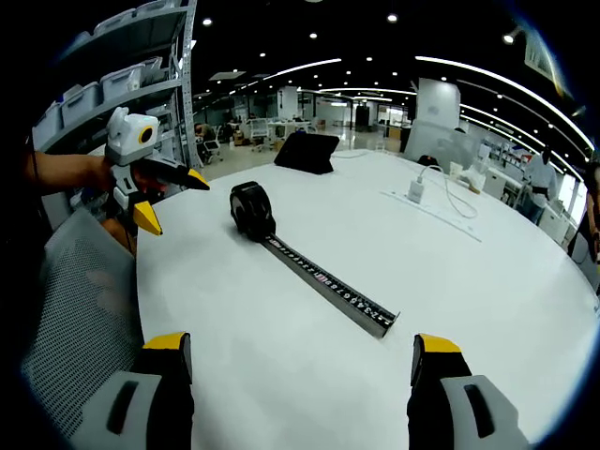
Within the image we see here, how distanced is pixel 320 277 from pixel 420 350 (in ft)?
0.586

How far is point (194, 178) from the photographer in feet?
0.906

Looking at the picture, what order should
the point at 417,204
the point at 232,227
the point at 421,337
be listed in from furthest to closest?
the point at 417,204, the point at 232,227, the point at 421,337

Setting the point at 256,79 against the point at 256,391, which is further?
the point at 256,79

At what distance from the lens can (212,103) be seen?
460.2 cm

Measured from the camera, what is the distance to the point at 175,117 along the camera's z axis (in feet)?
3.446

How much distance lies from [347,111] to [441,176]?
557.1 cm

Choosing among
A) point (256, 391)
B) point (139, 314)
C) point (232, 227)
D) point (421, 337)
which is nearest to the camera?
point (421, 337)

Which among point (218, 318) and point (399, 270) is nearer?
point (218, 318)

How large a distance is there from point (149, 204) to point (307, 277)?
22.3 centimetres

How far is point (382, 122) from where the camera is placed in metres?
4.853

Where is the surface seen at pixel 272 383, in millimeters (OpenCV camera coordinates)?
(-27, 130, 144)

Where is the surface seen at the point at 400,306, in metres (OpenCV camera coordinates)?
(0.120, 0.081, 0.212)

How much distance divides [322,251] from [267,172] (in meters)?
0.437

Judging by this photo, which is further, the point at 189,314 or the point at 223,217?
the point at 223,217

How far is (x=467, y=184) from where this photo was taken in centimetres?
66.4

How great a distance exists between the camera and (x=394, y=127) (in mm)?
4765

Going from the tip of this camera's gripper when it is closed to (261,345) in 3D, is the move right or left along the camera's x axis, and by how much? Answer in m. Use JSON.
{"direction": "left", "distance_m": 0.045}

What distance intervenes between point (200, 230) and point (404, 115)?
637.5 cm

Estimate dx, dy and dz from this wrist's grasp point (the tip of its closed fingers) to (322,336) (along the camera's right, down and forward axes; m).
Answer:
(0.016, 0.037, 0.061)

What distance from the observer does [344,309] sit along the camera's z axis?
209mm

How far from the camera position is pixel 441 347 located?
6.3cm

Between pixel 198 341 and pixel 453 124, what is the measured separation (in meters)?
6.114

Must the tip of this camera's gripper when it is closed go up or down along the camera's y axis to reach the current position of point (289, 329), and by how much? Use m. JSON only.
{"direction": "down", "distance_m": 0.032}

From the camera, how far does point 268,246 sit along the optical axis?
30.3 centimetres

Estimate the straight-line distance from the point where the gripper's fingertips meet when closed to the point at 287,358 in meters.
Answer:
0.069

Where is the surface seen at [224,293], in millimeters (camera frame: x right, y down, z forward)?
(-98, 68, 230)
